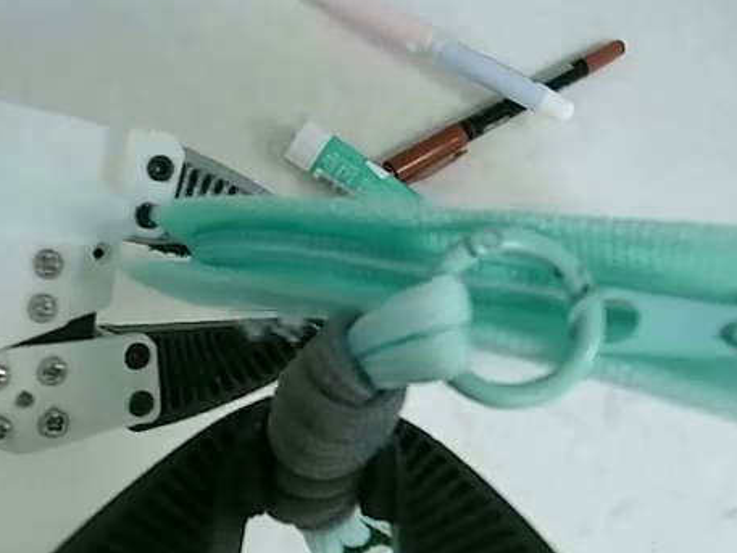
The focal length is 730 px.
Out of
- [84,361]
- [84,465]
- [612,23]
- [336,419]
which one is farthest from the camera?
[612,23]

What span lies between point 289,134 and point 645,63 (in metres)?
0.191

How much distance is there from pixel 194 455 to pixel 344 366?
3.0 cm

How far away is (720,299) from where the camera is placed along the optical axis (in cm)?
10.2

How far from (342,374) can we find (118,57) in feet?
0.846

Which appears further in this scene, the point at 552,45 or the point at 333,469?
the point at 552,45

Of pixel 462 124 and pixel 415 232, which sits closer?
pixel 415 232

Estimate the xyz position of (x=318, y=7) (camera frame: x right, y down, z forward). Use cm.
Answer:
(-2.3, -12.4, 34.0)

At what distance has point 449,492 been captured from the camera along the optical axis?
0.108m

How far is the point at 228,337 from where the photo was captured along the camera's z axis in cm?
17.9

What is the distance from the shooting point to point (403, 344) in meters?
0.098

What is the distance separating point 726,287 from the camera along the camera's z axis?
101 millimetres

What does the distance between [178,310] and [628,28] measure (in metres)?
0.267

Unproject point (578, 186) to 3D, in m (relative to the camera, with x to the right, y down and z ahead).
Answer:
(0.100, -0.043, 0.360)

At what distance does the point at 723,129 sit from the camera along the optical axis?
1.273ft

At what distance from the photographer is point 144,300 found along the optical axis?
0.954ft

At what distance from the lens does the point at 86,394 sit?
0.154 meters

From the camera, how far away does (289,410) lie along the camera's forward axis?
111 mm

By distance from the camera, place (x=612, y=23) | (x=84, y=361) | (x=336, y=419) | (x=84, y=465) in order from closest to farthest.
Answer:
(x=336, y=419)
(x=84, y=361)
(x=84, y=465)
(x=612, y=23)

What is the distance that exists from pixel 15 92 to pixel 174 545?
0.261 m

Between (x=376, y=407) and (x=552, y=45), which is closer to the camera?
(x=376, y=407)

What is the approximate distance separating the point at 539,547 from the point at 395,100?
0.884 feet

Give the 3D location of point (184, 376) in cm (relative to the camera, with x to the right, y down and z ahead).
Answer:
(-4.4, 2.4, 17.1)
